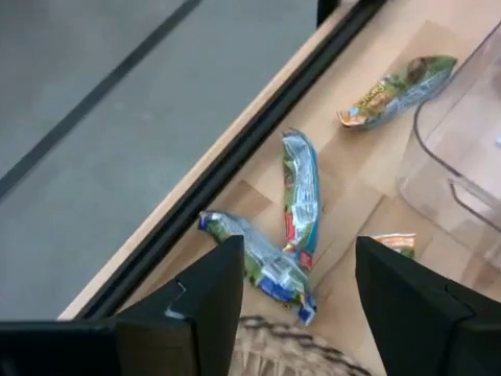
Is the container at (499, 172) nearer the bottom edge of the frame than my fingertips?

no

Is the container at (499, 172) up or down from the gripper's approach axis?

down

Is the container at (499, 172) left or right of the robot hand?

right

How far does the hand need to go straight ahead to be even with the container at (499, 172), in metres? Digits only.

0.203

